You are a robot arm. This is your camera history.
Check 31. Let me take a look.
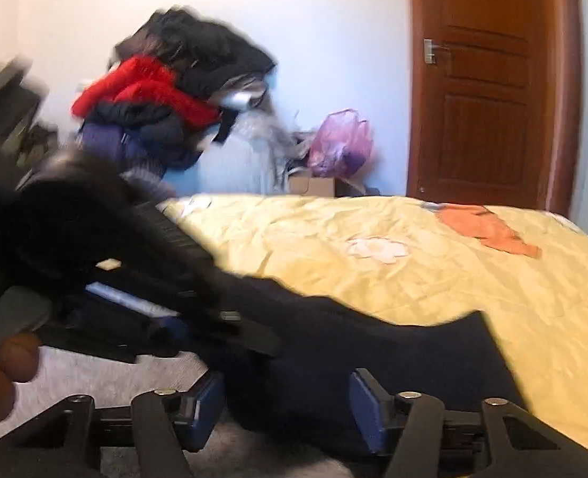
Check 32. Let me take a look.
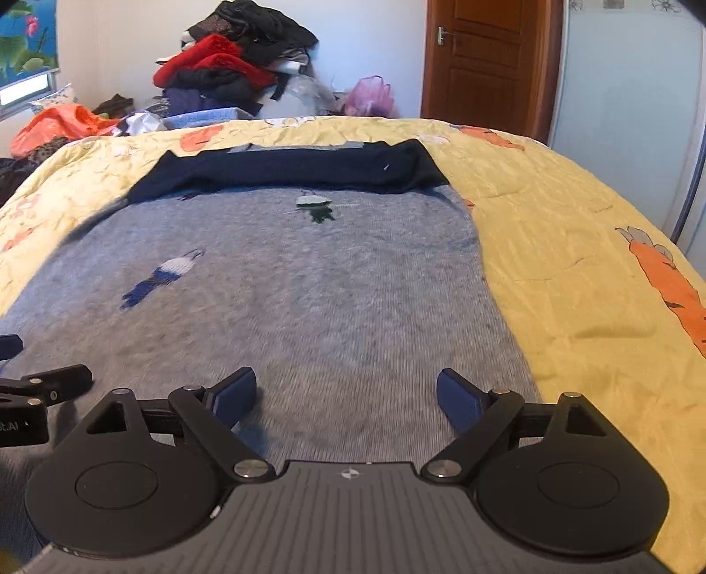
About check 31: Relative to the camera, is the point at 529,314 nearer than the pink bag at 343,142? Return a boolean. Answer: True
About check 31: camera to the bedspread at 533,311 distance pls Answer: About 0.27m.
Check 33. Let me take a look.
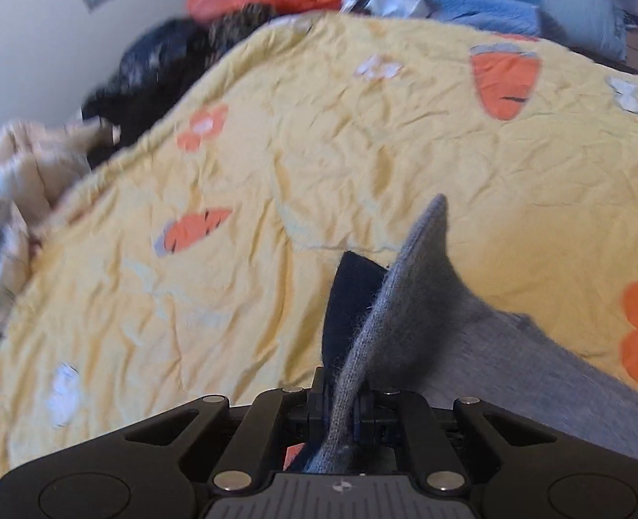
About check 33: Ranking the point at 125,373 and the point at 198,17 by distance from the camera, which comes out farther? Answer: The point at 198,17 is farther.
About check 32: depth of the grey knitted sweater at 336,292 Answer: 0.20m, roughly.
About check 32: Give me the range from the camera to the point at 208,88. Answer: Approximately 1.30m.
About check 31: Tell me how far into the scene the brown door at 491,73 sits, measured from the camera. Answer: It's about 1.83m away.
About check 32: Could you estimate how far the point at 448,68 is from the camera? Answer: Maybe 1.78m.
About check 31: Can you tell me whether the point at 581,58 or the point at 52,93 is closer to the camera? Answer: The point at 581,58 is nearer.
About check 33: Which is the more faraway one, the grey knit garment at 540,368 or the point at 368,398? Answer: The grey knit garment at 540,368 is the more distant one.
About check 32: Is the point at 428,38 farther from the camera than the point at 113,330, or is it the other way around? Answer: The point at 428,38, by depth.
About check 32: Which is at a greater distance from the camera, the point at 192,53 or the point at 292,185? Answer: The point at 192,53 sits farther back.
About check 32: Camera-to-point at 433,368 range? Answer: About 0.16m.
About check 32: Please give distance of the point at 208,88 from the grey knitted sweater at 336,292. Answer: The distance is about 1.65m.
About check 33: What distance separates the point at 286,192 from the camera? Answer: It's roughly 0.35m from the lens.
